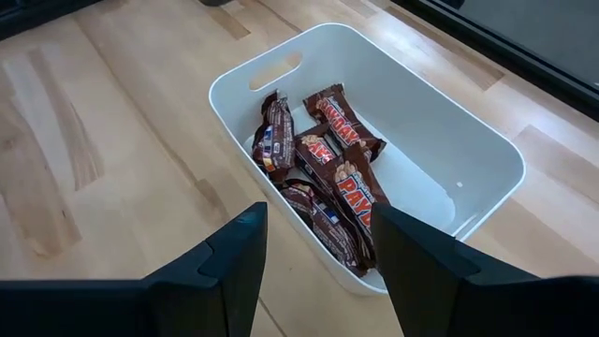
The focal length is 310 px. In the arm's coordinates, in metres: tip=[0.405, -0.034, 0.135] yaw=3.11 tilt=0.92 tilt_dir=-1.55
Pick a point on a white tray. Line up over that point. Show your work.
White tray: pixel (468, 149)
Spot straight below the gripper: (324, 292)
Error right in the image ≈ 0.109 m
Error up in the image ≈ 0.088 m
Image right, in the arm's axes = (cos(yaw), sin(yaw)) = (cos(3.11), sin(3.11)) = (-1.000, 0.032)
Image up, in the arm's axes = (-sin(yaw), cos(yaw)) = (-0.032, -1.000)
Move = error right * image right + error up * image up = 0.109 * (-1.000, 0.032) + 0.088 * (-0.032, -1.000) = (-0.112, -0.085) m
New position = tip + move = (0.405, -0.034) + (-0.112, -0.085) = (0.293, -0.119) m
Distance to move = sqrt((-0.112)^2 + (-0.085)^2) = 0.141 m
Lined up already (within 0.02 m)? 0.141 >= 0.02, so no
